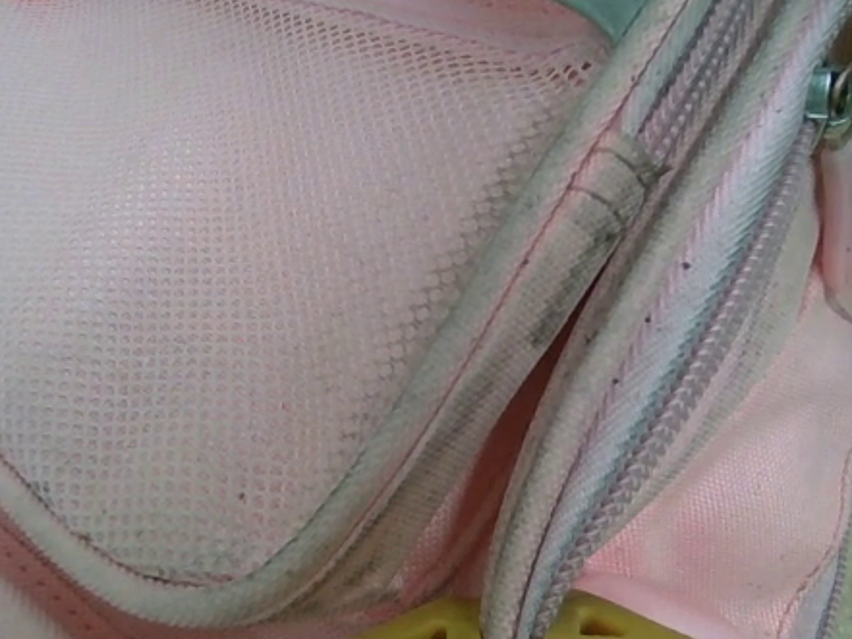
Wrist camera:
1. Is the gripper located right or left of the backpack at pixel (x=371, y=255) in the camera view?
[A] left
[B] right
[B] right
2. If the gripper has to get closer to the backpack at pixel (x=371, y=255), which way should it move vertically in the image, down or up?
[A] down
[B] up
[B] up
